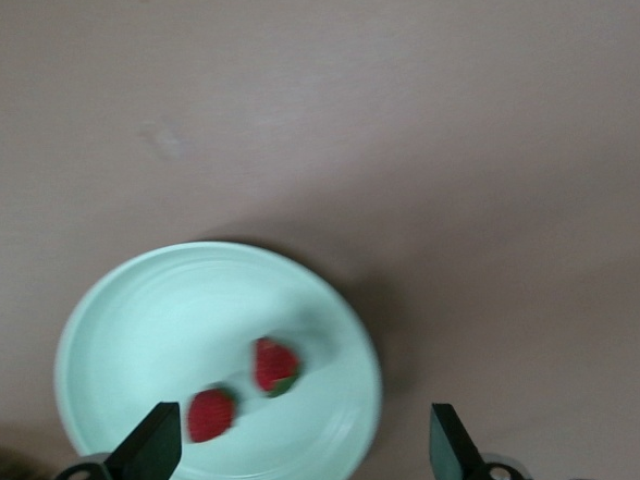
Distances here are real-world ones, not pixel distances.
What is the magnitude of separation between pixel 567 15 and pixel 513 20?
31mm

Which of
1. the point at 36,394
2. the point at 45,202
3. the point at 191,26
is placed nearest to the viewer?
the point at 191,26

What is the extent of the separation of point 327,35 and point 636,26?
177 mm

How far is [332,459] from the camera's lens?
276 mm

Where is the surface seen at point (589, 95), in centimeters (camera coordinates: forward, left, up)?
(24.6, -16.0, 8.6)

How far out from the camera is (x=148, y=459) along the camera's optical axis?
0.405 feet

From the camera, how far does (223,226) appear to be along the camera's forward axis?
267 millimetres

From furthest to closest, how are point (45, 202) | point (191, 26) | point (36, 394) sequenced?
1. point (36, 394)
2. point (45, 202)
3. point (191, 26)

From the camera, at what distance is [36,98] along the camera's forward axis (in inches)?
10.03

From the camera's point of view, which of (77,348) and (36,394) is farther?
(36,394)

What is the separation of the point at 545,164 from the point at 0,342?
0.372m

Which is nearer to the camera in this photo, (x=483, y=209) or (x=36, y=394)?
(x=483, y=209)

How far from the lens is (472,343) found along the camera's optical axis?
27.7cm

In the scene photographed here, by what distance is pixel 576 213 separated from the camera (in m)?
0.259

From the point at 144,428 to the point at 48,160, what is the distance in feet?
0.667

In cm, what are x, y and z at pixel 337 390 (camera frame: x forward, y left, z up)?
(27.6, -1.2, -9.9)

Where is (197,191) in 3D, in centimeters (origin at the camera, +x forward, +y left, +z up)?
(26.3, 7.5, 3.0)

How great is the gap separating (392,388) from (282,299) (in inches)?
3.87

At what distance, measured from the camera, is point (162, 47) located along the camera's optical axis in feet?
0.813

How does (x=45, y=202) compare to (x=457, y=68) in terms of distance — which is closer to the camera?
(x=457, y=68)

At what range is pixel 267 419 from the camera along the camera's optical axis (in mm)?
285

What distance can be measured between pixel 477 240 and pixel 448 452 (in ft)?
0.554

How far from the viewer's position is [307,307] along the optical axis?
26.7 cm
